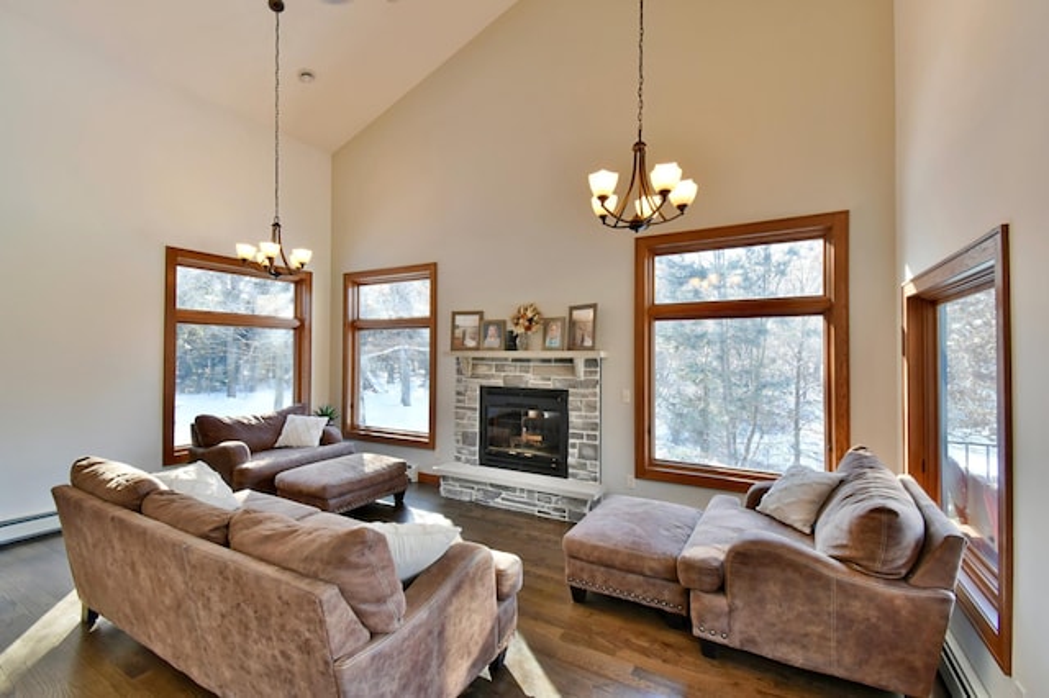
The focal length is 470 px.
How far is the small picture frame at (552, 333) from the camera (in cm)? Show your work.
Opposite edges: (554, 317), (554, 350)
Real size: about 32.9 cm
Size in the image = 350 - 317 = 33 px
Depth = focal length * real size / size in the image = 470 * 32.9 / 33 = 468.6 cm
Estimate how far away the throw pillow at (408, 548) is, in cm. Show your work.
Opposite edges: (369, 527), (459, 528)
Real size: about 36.4 cm
Size in the image = sqrt((459 - 369)^2 + (528 - 527)^2) = 90 px
Depth = focal length * real size / size in the image = 470 * 36.4 / 90 = 190.1 cm
